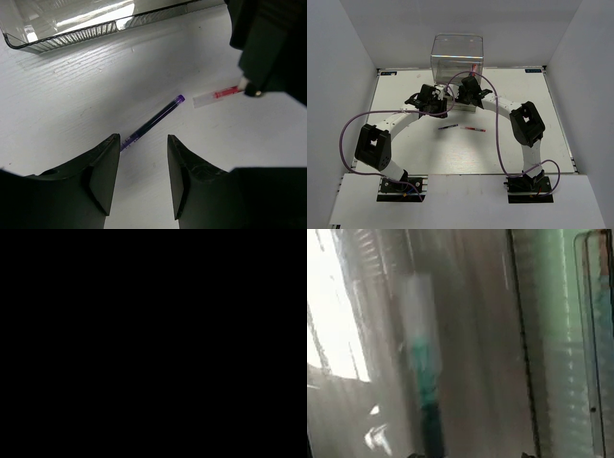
Tell me the distance from the viewpoint to the point at x=586, y=370. (Unit: cm) Roughly is fine. Just the number.
Answer: 15
Is the point at x=515, y=329 more in the foreground than the point at x=326, y=317? True or false?
Answer: false
What is the depth value of the point at x=349, y=273? (Unit: cm) Roughly is fine. Just the number.
Answer: 21
depth of the point at x=449, y=242
(Unit: cm) Roughly is fine. Just the number.
Answer: 23
What depth would a depth sensor at the camera report for the point at x=361, y=248? (Unit: cm) Roughly is fine. Just the number.
Answer: 21
Could you estimate how far the point at x=404, y=279 is from the camera? (Unit: cm) Roughly is fine. Just the number.
Answer: 22
How far do you reckon the point at x=404, y=279 is from the point at x=449, y=242? (Unit: cm) Roughly is fine. Just the number.
Answer: 3
